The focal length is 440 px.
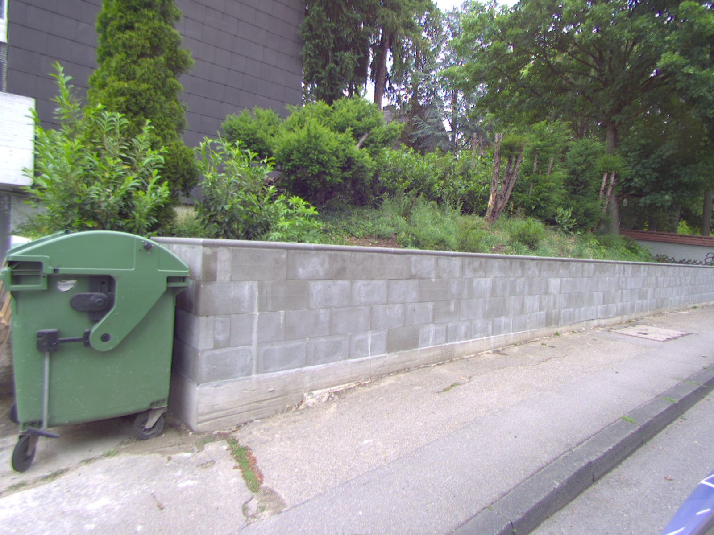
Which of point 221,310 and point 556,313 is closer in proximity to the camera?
point 221,310

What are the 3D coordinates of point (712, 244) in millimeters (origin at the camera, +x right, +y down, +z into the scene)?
(15782, -966, 19561)

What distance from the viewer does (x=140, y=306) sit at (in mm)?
2948

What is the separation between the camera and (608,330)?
25.1 ft

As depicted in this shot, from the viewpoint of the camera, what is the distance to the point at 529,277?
6434 millimetres

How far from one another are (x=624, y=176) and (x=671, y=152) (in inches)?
75.0

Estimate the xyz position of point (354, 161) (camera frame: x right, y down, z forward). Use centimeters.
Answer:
(-4, -156, 675)

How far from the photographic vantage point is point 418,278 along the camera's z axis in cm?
488

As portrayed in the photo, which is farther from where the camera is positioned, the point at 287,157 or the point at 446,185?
the point at 446,185

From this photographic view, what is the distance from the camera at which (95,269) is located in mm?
2763

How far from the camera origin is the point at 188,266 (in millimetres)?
3136

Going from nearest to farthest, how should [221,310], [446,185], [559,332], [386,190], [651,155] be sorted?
[221,310] → [559,332] → [386,190] → [446,185] → [651,155]

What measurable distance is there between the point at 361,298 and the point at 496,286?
7.75 ft

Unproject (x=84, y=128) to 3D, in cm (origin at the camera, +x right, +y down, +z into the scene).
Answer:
(-267, -131, 433)

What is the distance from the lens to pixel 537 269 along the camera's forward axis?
6560 mm

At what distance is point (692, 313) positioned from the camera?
10.5 meters

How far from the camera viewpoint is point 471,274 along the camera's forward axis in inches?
217

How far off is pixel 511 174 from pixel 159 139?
7.96m

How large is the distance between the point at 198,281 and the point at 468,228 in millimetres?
6660

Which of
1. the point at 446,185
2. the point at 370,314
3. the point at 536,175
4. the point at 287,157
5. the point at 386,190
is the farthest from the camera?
the point at 536,175

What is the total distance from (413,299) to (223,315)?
2181 millimetres

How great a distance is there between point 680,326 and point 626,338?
235 centimetres

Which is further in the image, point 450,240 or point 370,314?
point 450,240
